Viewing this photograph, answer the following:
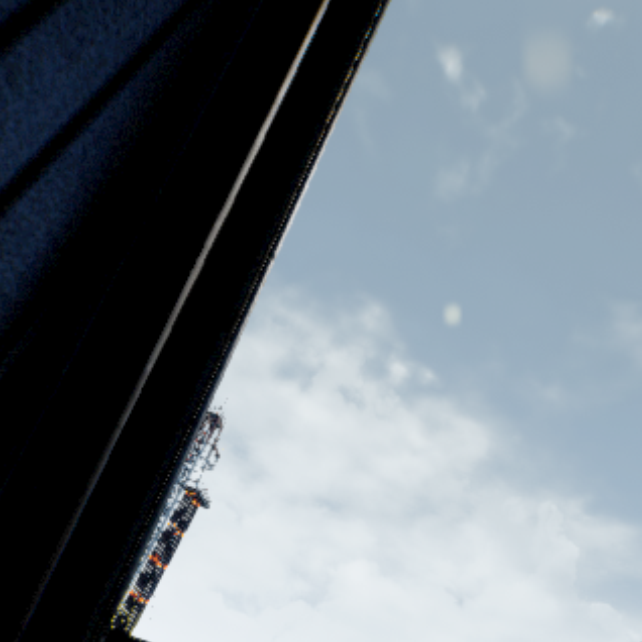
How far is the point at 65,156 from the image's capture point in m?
2.44

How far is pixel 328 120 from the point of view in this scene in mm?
3579

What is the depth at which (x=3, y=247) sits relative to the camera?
226 centimetres

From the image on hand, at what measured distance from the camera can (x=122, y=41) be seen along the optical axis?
2.58 metres

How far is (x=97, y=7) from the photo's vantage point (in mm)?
2433

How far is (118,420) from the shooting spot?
2.88m

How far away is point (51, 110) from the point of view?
7.66ft

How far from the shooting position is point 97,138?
257 cm

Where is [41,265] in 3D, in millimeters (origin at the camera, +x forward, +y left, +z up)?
(2439, 925, 152)

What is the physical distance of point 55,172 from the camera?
241 centimetres

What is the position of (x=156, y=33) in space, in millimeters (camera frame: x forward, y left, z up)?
(2752, 575, 1032)
